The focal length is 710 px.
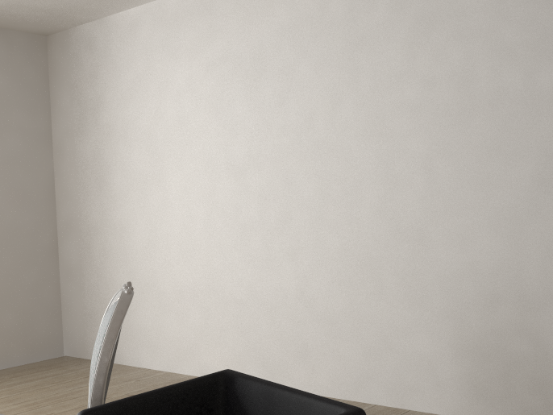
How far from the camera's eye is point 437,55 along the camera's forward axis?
3.33 meters

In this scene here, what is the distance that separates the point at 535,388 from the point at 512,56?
145 cm

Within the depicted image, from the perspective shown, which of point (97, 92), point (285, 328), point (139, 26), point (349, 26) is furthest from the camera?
point (97, 92)

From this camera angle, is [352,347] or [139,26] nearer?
[352,347]

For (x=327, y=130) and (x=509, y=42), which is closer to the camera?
(x=509, y=42)

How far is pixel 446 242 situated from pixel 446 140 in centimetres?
48

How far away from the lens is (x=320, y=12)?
3.76m

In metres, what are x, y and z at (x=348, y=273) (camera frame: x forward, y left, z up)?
(3.69, -0.37, -0.34)

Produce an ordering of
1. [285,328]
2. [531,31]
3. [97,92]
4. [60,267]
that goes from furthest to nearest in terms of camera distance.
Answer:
1. [60,267]
2. [97,92]
3. [285,328]
4. [531,31]

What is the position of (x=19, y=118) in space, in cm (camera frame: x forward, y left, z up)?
(519, 183, 63)

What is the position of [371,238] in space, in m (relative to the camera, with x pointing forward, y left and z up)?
(3.59, -0.48, -0.15)

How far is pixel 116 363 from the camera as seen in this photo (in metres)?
4.96

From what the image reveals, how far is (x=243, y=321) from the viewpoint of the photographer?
418 centimetres

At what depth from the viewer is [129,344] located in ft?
16.0

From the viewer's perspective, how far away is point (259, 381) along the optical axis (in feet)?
5.80

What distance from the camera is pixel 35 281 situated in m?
5.22

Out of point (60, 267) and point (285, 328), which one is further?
point (60, 267)

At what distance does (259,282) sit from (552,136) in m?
1.82

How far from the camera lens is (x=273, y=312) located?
159 inches

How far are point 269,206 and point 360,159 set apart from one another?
660 millimetres

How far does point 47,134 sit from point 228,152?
5.97 feet

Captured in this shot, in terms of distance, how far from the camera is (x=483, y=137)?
319 cm

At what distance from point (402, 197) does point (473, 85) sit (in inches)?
24.6
